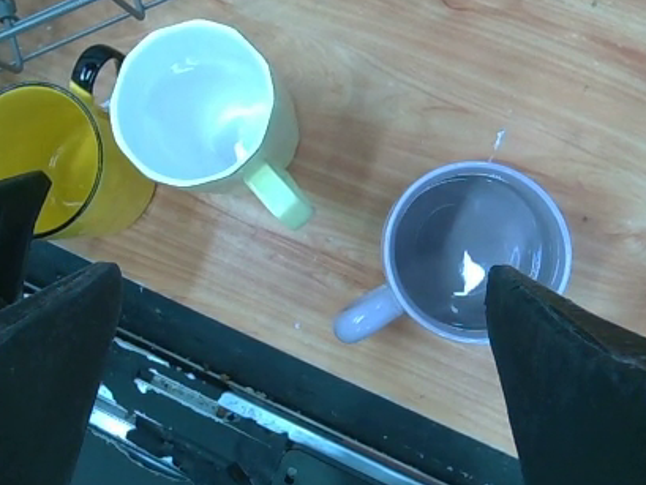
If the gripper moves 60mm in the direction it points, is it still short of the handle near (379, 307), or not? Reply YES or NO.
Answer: YES
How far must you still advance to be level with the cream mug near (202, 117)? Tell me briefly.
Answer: Roughly 179mm ahead of the tips.
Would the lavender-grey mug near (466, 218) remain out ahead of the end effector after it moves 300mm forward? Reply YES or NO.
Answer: NO
